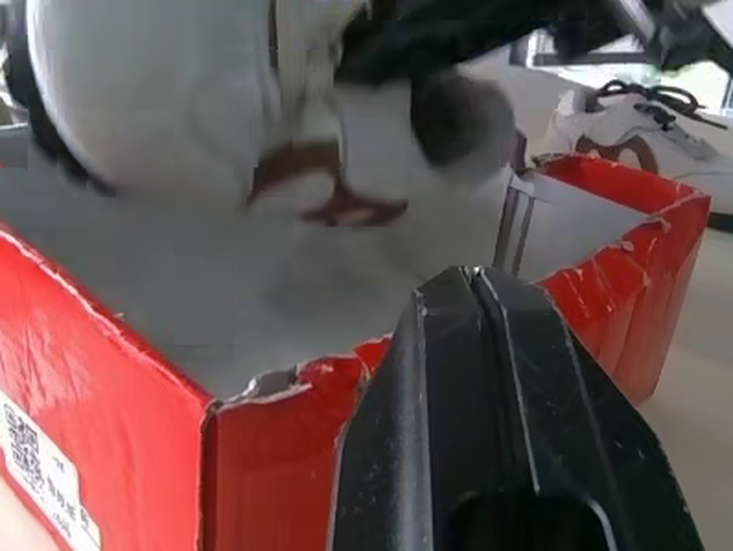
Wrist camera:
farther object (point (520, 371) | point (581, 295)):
point (581, 295)
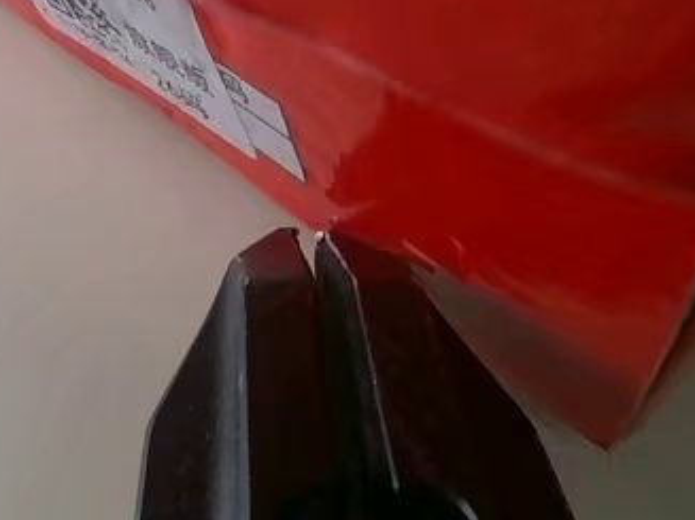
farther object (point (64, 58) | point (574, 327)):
point (64, 58)
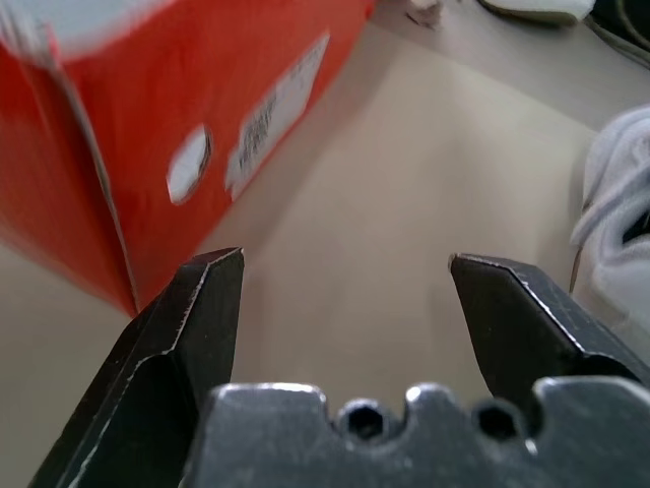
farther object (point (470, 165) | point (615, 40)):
point (615, 40)
